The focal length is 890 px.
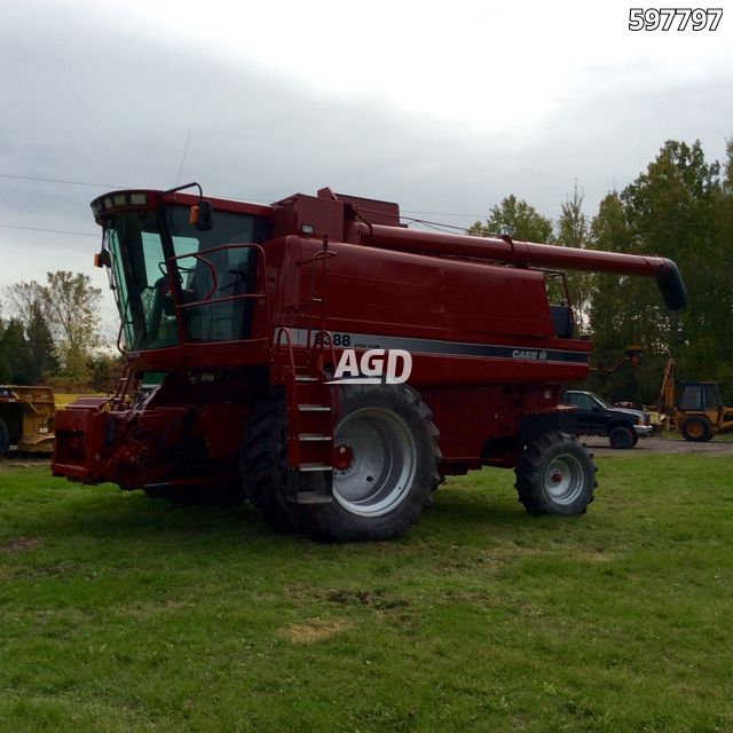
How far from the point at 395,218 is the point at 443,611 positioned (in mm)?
5007

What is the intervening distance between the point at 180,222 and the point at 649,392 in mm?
36172

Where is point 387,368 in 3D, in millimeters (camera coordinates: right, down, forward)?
(200, 16, 8422)

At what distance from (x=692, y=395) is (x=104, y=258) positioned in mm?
25145

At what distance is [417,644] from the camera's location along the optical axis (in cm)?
504

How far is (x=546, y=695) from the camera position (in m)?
4.30

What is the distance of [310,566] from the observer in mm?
7000

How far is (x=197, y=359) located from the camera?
833 cm

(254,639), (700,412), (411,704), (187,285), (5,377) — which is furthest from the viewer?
(5,377)

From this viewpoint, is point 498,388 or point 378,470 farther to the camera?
point 498,388

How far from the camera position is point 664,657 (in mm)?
4949

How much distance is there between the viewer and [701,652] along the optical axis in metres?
5.05

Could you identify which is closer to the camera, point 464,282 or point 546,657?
point 546,657

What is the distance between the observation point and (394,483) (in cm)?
848

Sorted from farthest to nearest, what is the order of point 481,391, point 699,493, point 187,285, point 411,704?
point 699,493
point 481,391
point 187,285
point 411,704

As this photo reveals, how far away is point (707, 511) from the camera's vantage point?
33.8ft

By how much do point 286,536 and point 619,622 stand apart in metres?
3.46

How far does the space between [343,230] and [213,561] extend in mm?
3544

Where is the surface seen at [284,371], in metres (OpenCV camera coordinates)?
(-0.69, 0.04, 7.51)

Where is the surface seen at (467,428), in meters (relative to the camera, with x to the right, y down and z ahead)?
(1.13, 0.70, 9.95)

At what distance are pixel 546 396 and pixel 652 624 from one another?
5200mm

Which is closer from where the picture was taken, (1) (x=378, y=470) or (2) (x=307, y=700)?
(2) (x=307, y=700)

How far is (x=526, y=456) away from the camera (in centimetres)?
1009
